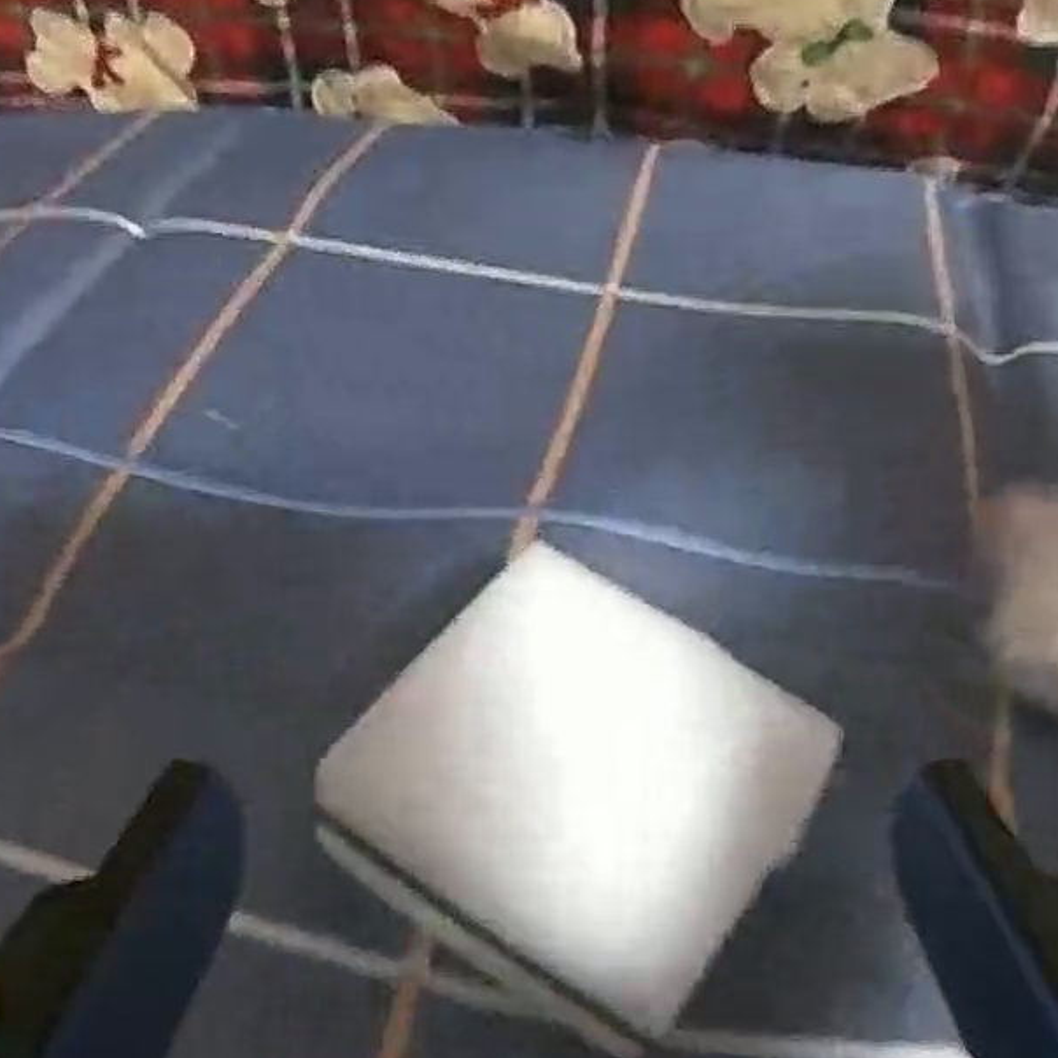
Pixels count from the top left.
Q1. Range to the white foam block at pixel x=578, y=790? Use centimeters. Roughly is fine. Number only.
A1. 14

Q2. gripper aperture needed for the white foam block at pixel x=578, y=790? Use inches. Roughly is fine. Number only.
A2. 2

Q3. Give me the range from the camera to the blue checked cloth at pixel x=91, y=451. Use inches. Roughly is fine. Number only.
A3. 9

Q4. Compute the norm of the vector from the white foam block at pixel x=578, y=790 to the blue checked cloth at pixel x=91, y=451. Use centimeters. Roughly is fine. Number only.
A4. 14

